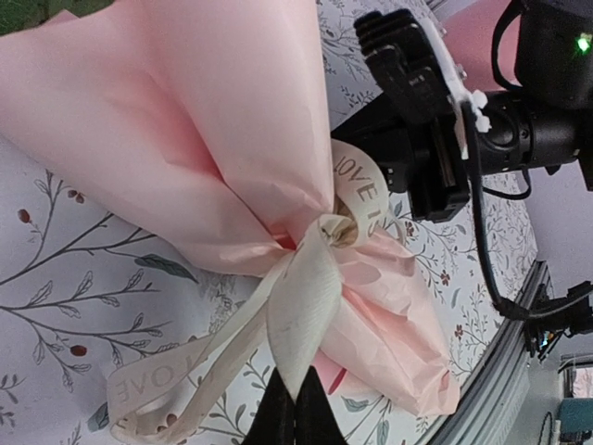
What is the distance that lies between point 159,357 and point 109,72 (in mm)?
135

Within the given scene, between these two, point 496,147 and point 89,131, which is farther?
point 496,147

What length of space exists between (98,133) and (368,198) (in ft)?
0.403

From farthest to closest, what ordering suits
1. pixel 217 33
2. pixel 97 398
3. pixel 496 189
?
pixel 496 189
pixel 97 398
pixel 217 33

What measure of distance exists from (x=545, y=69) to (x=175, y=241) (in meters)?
0.221

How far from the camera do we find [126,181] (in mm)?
124

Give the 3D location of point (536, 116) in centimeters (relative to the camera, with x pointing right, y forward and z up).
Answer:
(15.3, 15.2, 6.4)

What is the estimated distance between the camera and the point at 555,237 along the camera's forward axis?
0.579 metres

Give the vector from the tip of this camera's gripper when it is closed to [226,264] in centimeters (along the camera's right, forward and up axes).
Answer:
(-3.3, 5.7, 2.9)

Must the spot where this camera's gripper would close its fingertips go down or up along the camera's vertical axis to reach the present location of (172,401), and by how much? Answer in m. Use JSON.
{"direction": "down", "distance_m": 0.042}

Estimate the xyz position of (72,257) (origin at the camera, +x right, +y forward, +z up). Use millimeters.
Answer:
(-109, 129, -19)

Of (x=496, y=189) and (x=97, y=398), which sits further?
(x=496, y=189)

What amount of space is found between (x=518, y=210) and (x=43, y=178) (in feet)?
2.350

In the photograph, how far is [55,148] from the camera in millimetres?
115

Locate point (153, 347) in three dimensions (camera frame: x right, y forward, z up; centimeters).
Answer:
(-7.1, 14.0, -6.5)

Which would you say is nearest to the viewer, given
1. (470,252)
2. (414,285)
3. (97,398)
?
(97,398)

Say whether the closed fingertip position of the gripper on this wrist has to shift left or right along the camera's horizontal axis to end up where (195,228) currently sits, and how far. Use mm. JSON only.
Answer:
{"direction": "left", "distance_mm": 45}

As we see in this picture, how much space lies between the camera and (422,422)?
22.8cm

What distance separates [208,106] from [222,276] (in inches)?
3.80

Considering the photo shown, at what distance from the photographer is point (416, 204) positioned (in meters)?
0.201

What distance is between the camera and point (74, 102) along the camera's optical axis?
0.108m

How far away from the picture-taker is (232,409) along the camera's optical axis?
151mm

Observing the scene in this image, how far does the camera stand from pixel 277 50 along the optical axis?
98 mm

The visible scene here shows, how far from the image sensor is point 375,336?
0.153 meters

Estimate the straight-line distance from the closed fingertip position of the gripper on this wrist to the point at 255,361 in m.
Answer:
0.083

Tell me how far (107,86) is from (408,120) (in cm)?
13.3

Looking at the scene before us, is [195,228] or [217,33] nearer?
[217,33]
